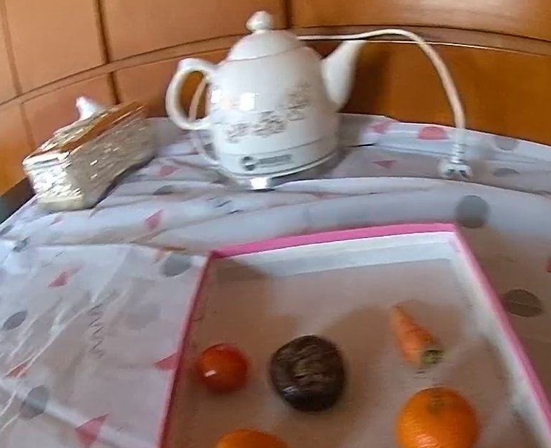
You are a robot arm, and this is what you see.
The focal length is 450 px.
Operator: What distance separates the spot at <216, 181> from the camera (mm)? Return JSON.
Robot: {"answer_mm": 550}
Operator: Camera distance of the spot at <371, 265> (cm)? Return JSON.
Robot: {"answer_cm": 33.4}
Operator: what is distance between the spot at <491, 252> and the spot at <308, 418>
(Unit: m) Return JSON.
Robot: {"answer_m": 0.209}
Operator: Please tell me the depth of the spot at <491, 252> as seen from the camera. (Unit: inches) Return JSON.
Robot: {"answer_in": 13.0}
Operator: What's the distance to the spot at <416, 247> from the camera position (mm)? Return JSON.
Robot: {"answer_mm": 327}
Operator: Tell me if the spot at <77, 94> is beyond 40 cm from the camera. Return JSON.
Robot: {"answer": true}
